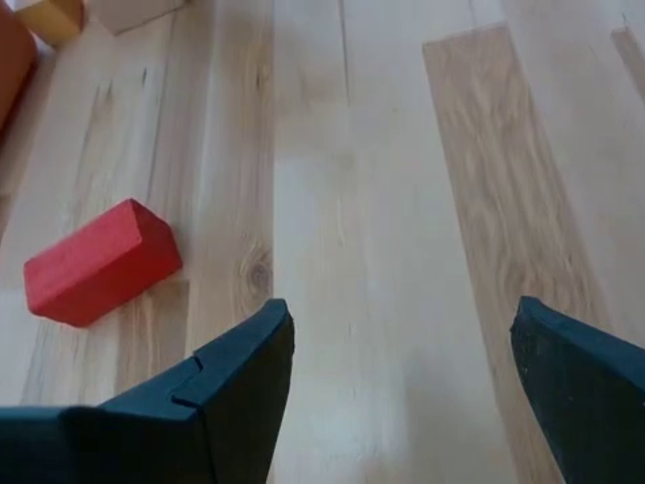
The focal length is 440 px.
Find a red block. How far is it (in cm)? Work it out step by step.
Position in the image: (108, 262)
Opposite edges: (76, 231), (121, 303)
Size in the image = √((121 − 76)² + (303 − 231)²) = 85 px
Real size ≈ 4.0 cm
Depth = focal length × real size ÷ size in the image = 440 × 4.0 ÷ 85 = 20.7 cm
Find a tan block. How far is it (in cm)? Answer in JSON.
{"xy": [42, 20], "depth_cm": 31.9}
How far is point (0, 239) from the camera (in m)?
0.260
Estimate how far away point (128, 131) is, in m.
0.273
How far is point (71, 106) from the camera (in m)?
0.299
